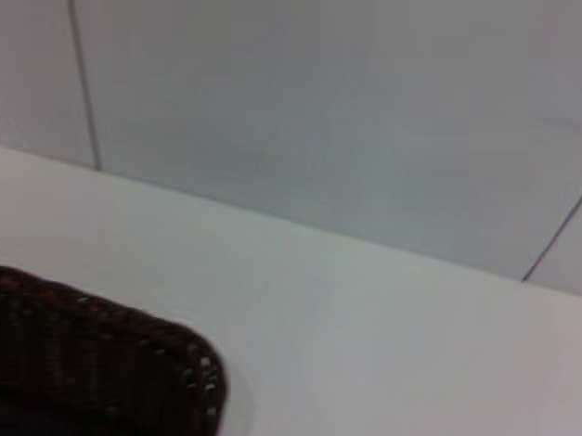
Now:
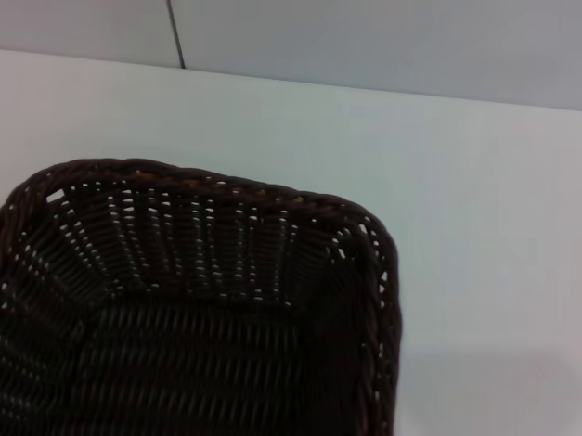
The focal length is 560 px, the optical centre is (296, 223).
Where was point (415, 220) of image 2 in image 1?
[283, 348]
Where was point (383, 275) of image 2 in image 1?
[210, 409]
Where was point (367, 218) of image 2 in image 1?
[210, 352]
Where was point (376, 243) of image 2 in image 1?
[214, 377]
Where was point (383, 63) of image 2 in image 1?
[282, 199]
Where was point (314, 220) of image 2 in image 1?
[160, 346]
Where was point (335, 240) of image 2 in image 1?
[179, 367]
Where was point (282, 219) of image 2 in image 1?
[133, 340]
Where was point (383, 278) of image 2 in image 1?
[210, 413]
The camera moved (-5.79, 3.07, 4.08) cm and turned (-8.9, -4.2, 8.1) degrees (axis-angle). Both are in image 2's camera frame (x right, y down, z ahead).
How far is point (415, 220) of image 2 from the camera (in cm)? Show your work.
Match in image 1: (283, 348)
Lens distortion: small
With the camera's turn undone = (283, 348) rotated by (8.9, 4.2, -8.1) degrees = (335, 257)
Disparity in x = 335 - 415 = -80 px
Pixels from centre = 335 - 296 = 39 px
Depth = (focal length * move right - pixels from centre * move ahead) / disparity = (560 * (-5.79) - 39 * 4.08) / (-80) = (-3242.4 - 159.12) / (-80) = -3401.52 / (-80) = 42.5 cm
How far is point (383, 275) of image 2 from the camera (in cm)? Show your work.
Match in image 1: (210, 409)
Lens distortion: small
With the camera's turn undone = (210, 409) rotated by (8.9, 4.2, -8.1) degrees = (274, 323)
Disparity in x = 274 - 383 = -109 px
Pixels from centre = 274 - 296 = -22 px
Depth = (focal length * move right - pixels from centre * move ahead) / disparity = (560 * (-5.79) - (-22) * 4.08) / (-109) = (-3242.4 - (-89.76)) / (-109) = -3152.64 / (-109) = 28.9 cm
